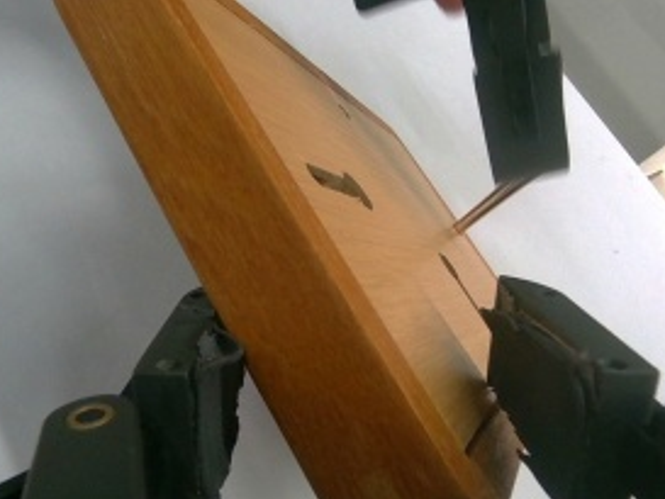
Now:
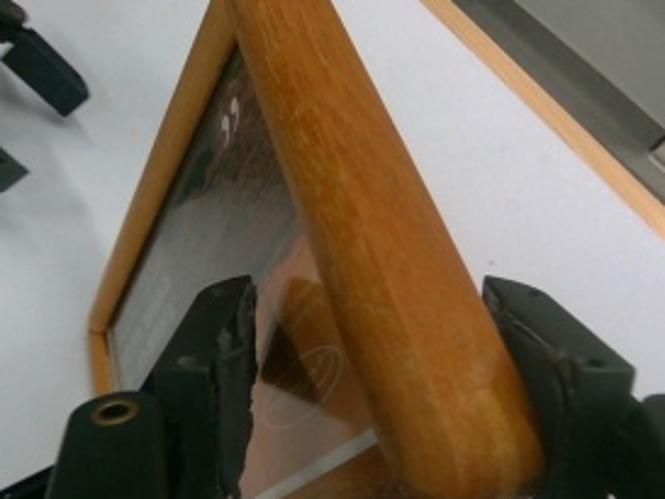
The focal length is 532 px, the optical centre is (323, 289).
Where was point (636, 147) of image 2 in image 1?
hidden
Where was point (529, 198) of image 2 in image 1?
[627, 205]
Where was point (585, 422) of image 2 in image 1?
on the gripper
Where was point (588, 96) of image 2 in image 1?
hidden
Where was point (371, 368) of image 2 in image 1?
moved
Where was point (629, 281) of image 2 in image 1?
out of view
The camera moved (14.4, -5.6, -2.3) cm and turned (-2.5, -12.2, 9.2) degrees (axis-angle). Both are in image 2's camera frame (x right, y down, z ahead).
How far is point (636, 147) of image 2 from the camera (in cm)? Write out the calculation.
Same point in image 1: hidden, so can't triangulate
Depth ≈ 158.5 cm
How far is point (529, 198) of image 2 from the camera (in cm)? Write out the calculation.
Same point in image 1: (627, 205)
Lens distortion: small
Corrected for the turn = (627, 205) rotated by (2.5, 12.2, -9.2) degrees = (781, 99)
Parallax in x = 781 - 529 = 252 px
Pixels from centre = 781 - 323 = 458 px
Depth = (focal length × move right - pixels from centre × move ahead) / parallax = (532 × 14.4 - 458 × (-2.3)) / 252 = (7660.8 - (-1053.4)) / 252 = 8714.2 / 252 = 34.6 cm
